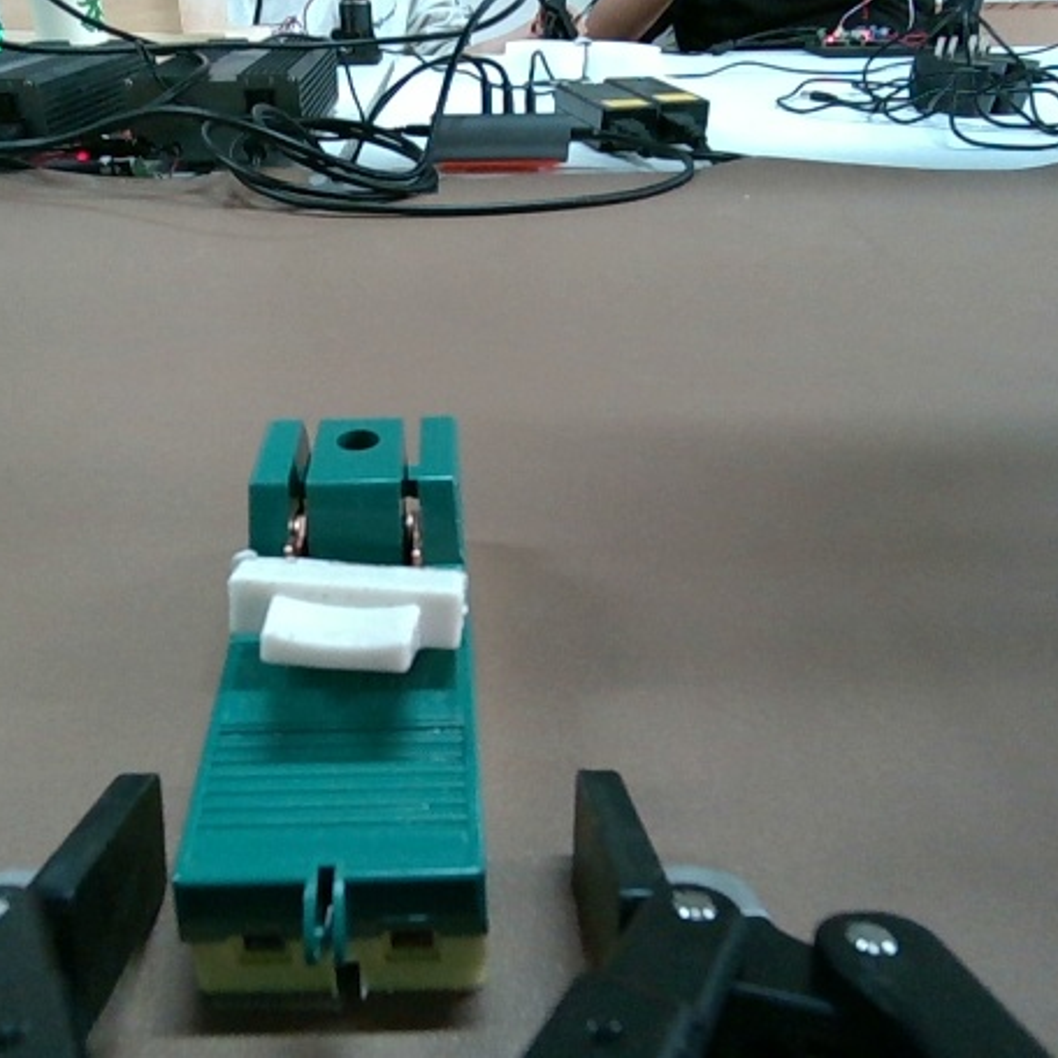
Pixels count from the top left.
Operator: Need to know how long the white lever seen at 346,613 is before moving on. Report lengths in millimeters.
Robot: Judging from the image, the white lever seen at 346,613 is about 37 mm long.
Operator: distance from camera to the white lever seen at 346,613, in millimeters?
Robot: From where the picture was taken, the white lever seen at 346,613 is about 141 mm away.
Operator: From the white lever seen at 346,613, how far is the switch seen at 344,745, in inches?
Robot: The vector from the white lever seen at 346,613 to the switch seen at 344,745 has a length of 0.8 in.
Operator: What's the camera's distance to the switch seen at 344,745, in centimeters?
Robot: From the viewpoint of this photo, the switch seen at 344,745 is 13.9 cm away.
